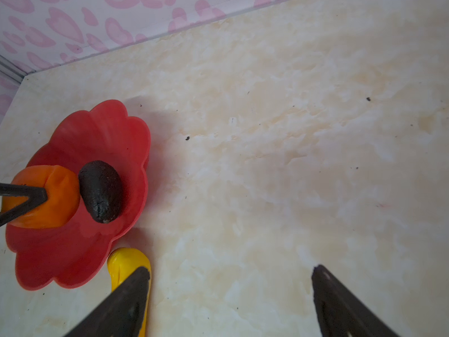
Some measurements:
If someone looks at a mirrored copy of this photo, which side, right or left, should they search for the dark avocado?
right
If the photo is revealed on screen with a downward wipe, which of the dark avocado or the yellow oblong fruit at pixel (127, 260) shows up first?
the dark avocado
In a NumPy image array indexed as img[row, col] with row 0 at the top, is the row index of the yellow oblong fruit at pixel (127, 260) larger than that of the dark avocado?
yes
